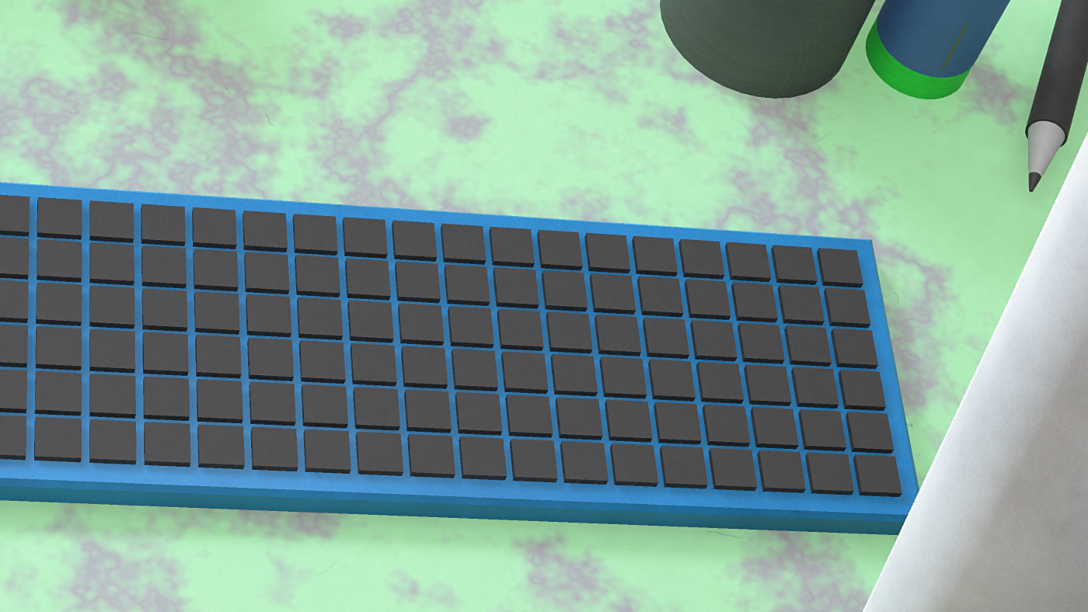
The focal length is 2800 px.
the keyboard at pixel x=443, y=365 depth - 102.8 centimeters
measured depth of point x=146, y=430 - 98.3 centimeters
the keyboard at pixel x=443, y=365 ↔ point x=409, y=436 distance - 3.4 centimeters
